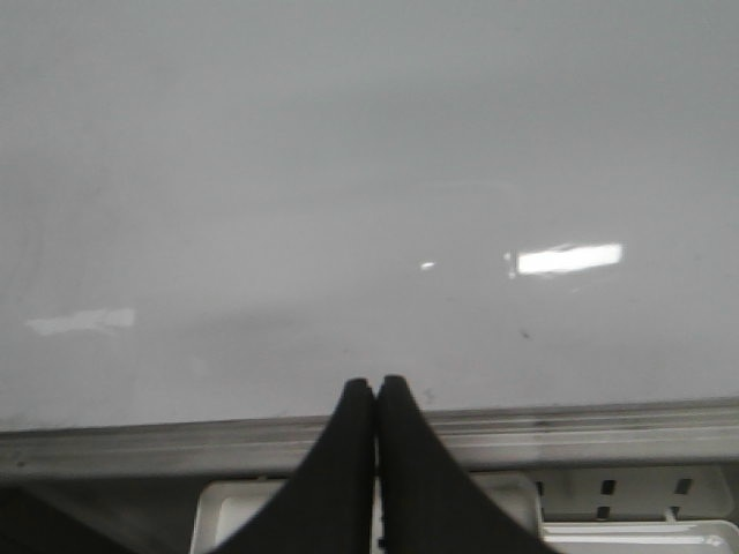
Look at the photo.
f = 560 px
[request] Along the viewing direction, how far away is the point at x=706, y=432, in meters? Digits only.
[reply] 0.181
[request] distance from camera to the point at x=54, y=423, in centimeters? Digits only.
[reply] 23.0
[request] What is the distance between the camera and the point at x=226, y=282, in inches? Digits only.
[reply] 8.4
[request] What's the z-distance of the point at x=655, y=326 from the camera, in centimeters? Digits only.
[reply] 18.6
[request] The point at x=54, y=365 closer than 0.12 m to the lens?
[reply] no
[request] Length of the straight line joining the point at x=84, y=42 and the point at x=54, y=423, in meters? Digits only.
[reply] 0.150
